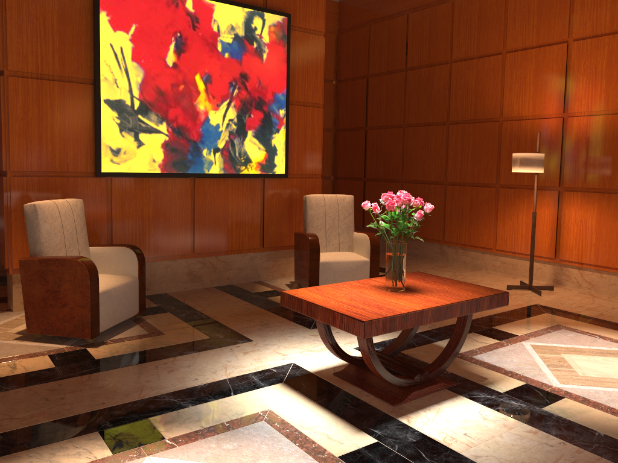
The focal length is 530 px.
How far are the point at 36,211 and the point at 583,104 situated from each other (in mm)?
5295

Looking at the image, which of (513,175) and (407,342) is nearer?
(407,342)

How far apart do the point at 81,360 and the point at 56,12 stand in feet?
9.37

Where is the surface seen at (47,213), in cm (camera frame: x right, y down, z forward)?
(-189, 2, 387)

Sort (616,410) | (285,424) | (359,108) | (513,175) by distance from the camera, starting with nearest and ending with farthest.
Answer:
(285,424), (616,410), (513,175), (359,108)

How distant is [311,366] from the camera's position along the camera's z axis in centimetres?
338

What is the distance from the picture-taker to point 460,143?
6.93 m

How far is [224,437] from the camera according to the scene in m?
2.47

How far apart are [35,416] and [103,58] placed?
121 inches

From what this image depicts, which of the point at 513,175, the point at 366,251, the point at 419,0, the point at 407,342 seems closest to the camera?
the point at 407,342

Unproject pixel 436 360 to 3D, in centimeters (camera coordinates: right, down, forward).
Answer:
(76, 89, 316)

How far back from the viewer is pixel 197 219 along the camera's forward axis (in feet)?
17.4

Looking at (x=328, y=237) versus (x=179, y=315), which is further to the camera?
(x=328, y=237)

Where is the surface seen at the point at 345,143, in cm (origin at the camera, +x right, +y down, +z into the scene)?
(60, -109, 880)

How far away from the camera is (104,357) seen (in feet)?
11.3

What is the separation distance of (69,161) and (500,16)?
16.7 feet

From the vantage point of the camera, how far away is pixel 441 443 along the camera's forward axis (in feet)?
8.07

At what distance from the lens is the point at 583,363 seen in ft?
11.6

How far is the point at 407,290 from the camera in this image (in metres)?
3.17

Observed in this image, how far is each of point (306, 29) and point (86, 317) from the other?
12.6ft

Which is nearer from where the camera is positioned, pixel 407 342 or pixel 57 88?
pixel 407 342

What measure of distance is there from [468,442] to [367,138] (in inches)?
248

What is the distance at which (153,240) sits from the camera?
199 inches
